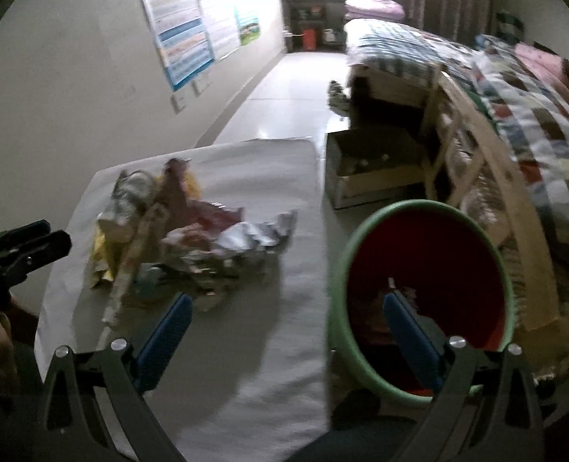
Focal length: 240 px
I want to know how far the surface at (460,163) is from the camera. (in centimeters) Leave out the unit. 41.6
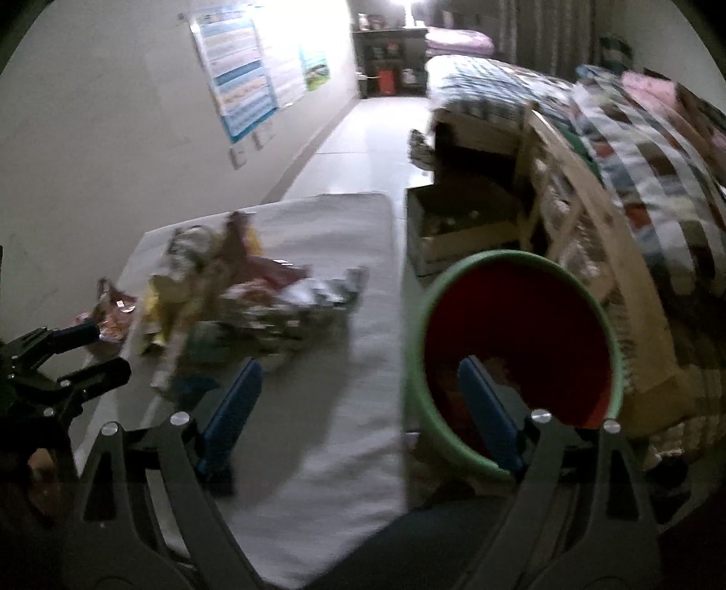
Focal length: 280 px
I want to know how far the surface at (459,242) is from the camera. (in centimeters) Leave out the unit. 71.0
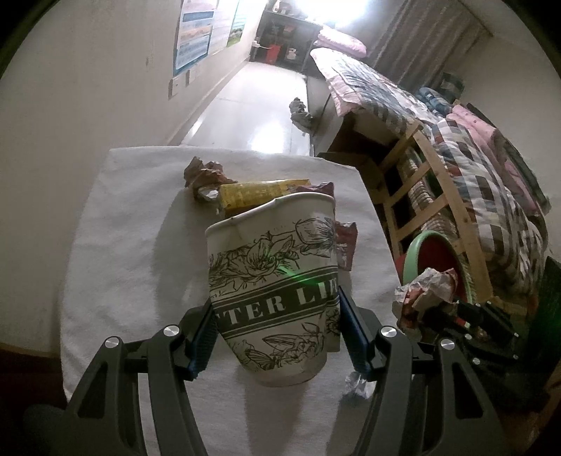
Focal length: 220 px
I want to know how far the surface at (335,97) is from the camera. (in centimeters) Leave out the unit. 87.4
